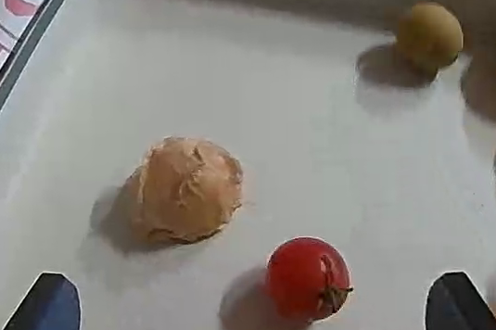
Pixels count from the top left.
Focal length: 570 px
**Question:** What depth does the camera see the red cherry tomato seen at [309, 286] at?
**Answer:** approx. 14.5 cm

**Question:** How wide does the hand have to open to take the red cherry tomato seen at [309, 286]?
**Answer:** approx. 2.2 cm

